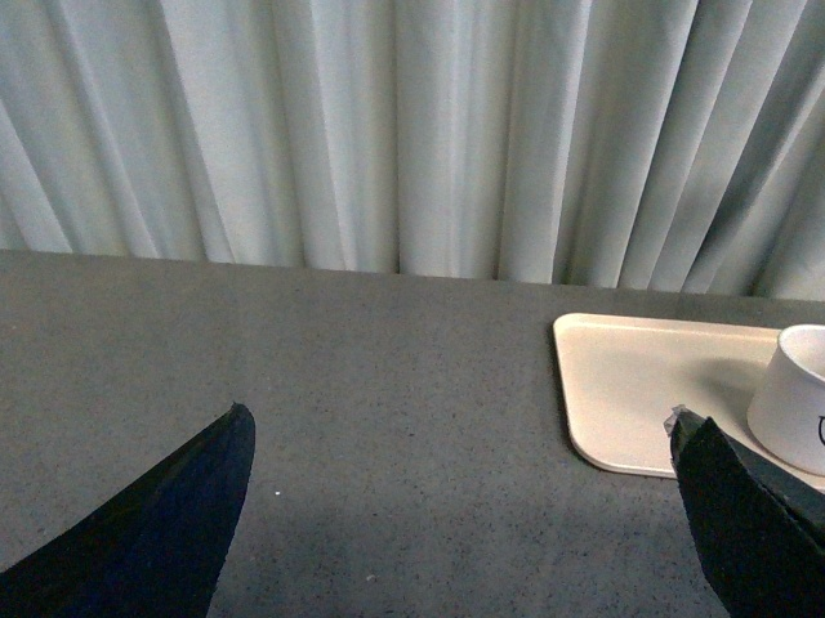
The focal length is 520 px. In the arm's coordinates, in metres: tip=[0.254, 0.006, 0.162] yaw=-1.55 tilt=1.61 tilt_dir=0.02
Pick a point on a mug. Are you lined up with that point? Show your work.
Mug: pixel (799, 399)
Where the gripper would land if lowered vertically: below the image
Gap right in the image ≈ 0.277 m
Gap up in the image ≈ 0.218 m
Image right, in the arm's axes = (cos(yaw), sin(yaw)) = (cos(-1.55), sin(-1.55)) = (0.021, -1.000)
Image up, in the arm's axes = (-sin(yaw), cos(yaw)) = (1.000, 0.021)
Move = gap right × image right + gap up × image up = 0.277 × (0.021, -1.000) + 0.218 × (1.000, 0.021) = (0.224, -0.272) m
New position = tip + move = (0.254, 0.006) + (0.224, -0.272) = (0.478, -0.266) m
Length of the move = √(0.224² + (-0.272)²) = 0.352 m
Lined up (within 0.02 m)? 0.352 ≥ 0.02, so no
